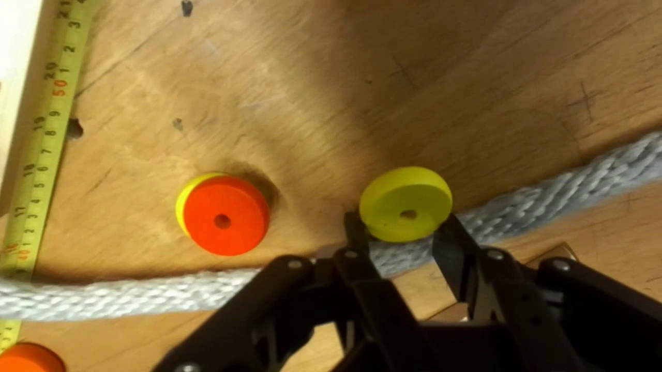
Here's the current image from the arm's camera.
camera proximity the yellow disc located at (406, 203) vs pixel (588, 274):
pixel (588, 274)
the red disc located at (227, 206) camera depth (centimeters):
15.9
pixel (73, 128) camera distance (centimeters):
16.9
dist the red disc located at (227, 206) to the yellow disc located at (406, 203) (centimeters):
7.4
